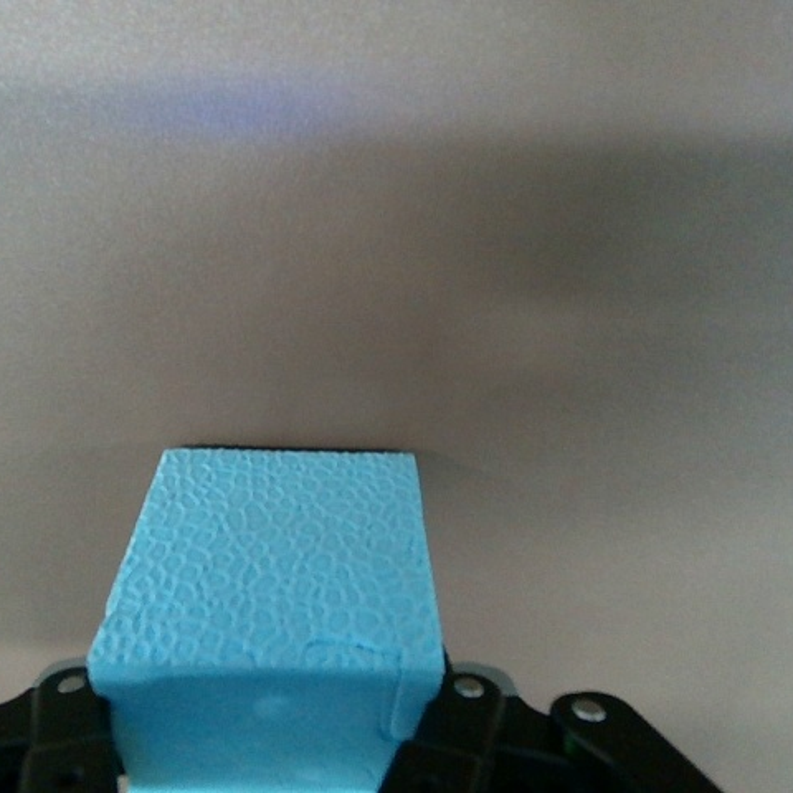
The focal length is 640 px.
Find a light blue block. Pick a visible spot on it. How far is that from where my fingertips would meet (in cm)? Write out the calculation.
Where the fingertips would meet: at (287, 645), depth ≈ 16.4 cm
Light blue block: at (268, 645), depth ≈ 10.2 cm
Forward = object depth - fingertip depth = 10.2 - 16.4 = -6.2 cm
Right of the fingertips ≈ 0.1 cm
Down from the fingertips ≈ -2.4 cm
Straight-line distance = sqrt(forward^2 + right^2 + down^2) = sqrt((-6.2)^2 + 0.1^2 + (-2.4)^2) = 6.6 cm
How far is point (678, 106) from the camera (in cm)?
11.7
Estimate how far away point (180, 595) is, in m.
0.11
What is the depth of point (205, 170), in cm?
12.3
